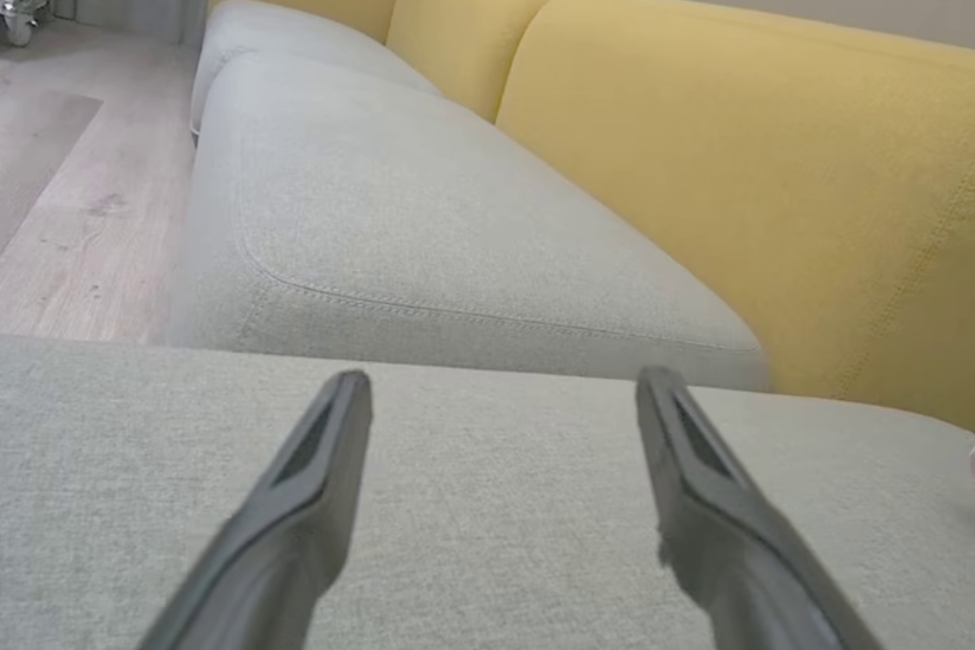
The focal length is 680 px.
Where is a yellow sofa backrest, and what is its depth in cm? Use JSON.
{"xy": [878, 179], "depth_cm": 68.3}
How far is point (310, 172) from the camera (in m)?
0.669
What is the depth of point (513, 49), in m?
1.571
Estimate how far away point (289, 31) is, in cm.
175.9
